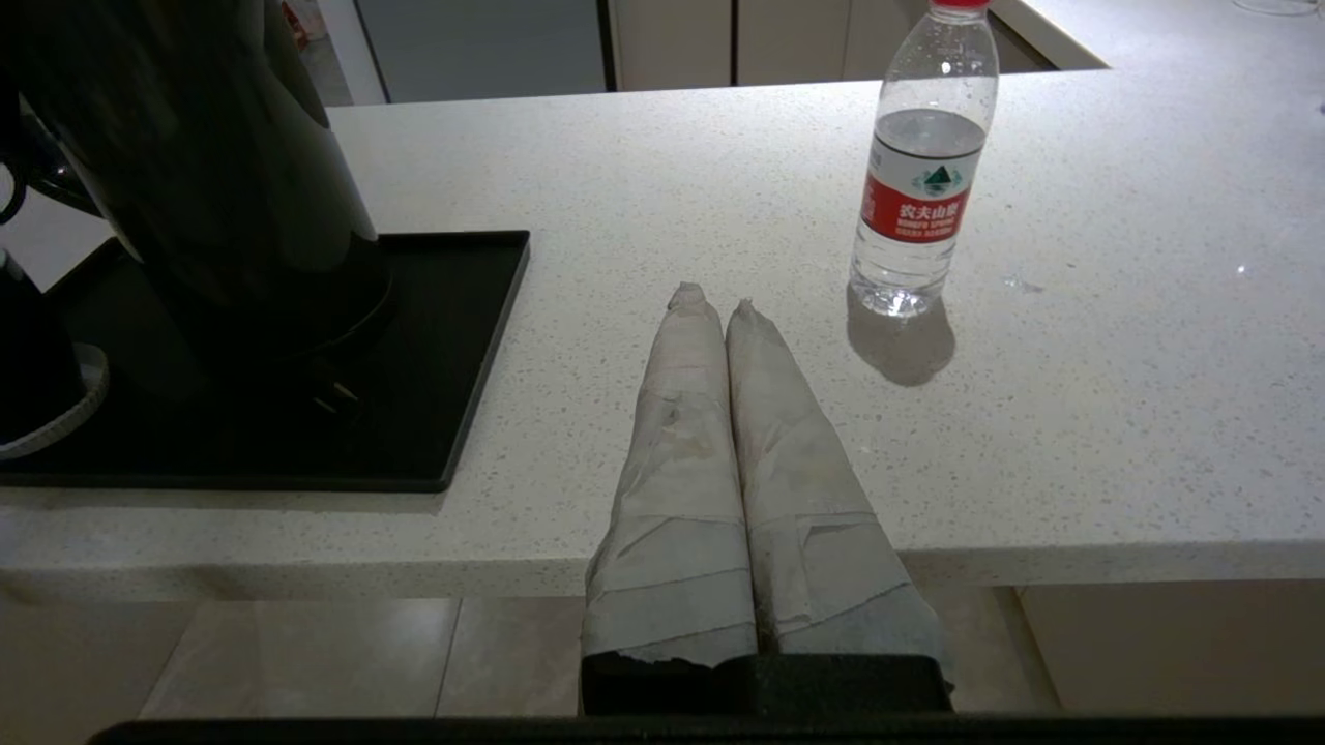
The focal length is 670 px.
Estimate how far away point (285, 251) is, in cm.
38.8
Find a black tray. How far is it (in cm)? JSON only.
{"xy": [181, 433], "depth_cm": 39.6}
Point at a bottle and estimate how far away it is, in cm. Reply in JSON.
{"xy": [940, 81], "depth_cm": 34.0}
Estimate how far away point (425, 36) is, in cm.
157.5
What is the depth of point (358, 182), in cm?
60.5
